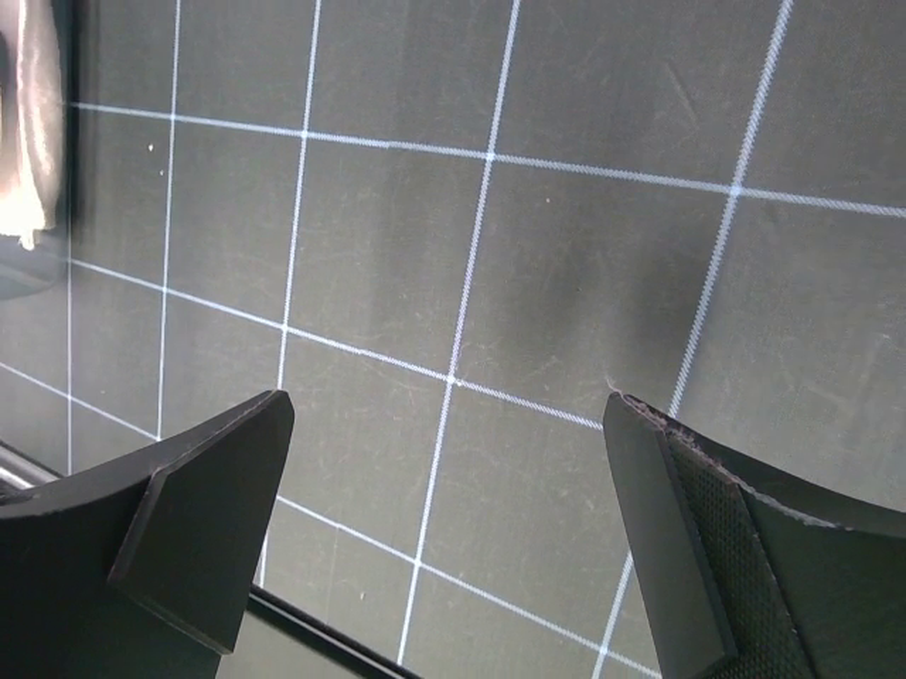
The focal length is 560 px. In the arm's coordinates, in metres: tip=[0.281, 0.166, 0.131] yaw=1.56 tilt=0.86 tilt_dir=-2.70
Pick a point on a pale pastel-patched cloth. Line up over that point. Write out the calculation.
Pale pastel-patched cloth: at (30, 85)
Going straight down, the gripper lands at: (562, 351)
Error right in the image ≈ -0.337 m
Error up in the image ≈ 0.149 m
Image right, in the arm's axes = (cos(yaw), sin(yaw)) = (cos(1.56), sin(1.56)) = (0.011, 1.000)
Image up, in the arm's axes = (-sin(yaw), cos(yaw)) = (-1.000, 0.011)
Move = error right × image right + error up × image up = -0.337 × (0.011, 1.000) + 0.149 × (-1.000, 0.011) = (-0.153, -0.335) m
Target = tip + move = (0.281, 0.166) + (-0.153, -0.335) = (0.128, -0.169) m
Distance to move = √((-0.153)² + (-0.335)²) = 0.368 m
Lined up before the move (within 0.02 m)? 0.368 ≥ 0.02, so no
